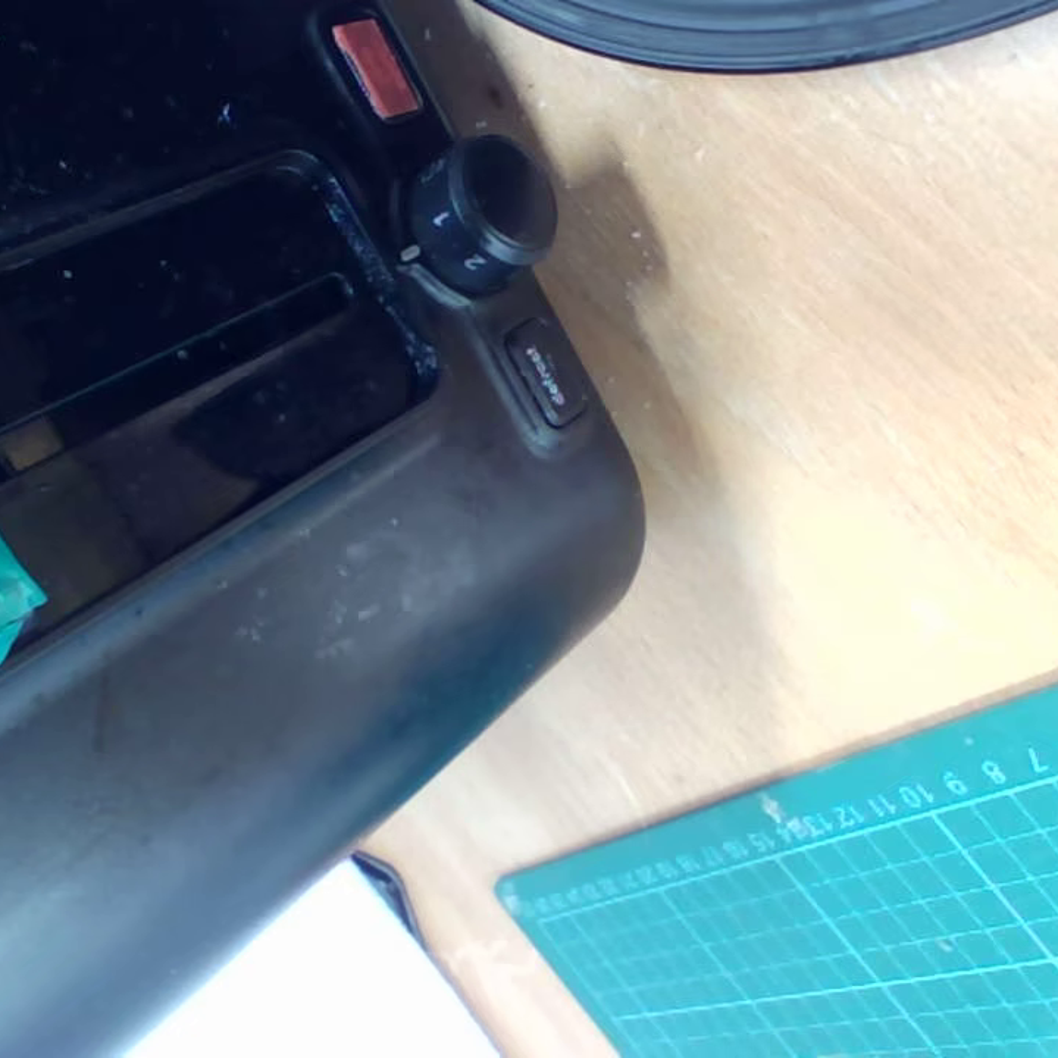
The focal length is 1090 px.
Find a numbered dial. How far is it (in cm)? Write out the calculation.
Pixel: (484, 210)
Endpoints: (435, 161), (526, 267)
Apparent size = sqrt((526 - 435)^2 + (267 - 161)^2) = 140 px
Physical size: about 3.1 cm
Distance from the camera = focal length * physical size / apparent size = 1090 * 3.1 / 140 = 24.1 cm
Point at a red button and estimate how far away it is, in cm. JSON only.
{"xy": [366, 68], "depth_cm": 25.4}
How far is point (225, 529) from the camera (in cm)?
20.3
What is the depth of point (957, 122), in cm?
22.6
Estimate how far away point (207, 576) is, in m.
0.199
